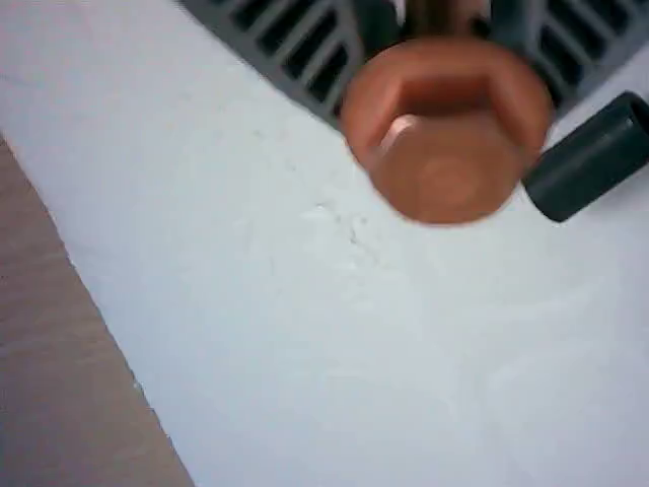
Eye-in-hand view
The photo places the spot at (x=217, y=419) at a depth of 9in.
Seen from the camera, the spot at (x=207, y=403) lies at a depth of 9in.
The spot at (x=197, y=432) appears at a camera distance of 8in.
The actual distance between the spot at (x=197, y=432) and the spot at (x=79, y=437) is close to 2in.
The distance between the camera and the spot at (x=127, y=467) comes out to 8in.
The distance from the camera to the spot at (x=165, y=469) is 8in.
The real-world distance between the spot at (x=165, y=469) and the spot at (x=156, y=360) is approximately 2in.
